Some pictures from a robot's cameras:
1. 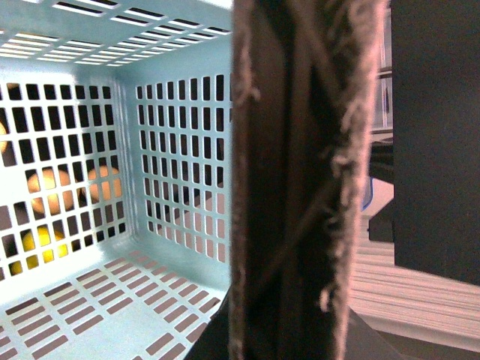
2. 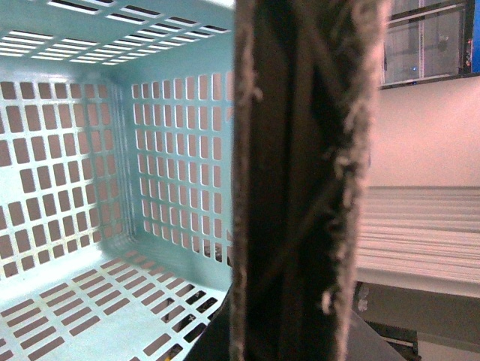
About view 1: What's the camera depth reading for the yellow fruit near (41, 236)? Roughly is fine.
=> 28 centimetres.
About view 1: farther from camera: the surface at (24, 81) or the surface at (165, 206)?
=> The surface at (165, 206).
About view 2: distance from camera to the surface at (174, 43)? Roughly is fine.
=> 24 centimetres.
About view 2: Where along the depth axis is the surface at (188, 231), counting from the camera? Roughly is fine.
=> 33 centimetres.
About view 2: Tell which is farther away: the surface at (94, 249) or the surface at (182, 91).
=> The surface at (94, 249).
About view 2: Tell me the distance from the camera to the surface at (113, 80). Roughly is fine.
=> 31 centimetres.
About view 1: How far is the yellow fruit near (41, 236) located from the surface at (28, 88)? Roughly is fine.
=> 14 centimetres.
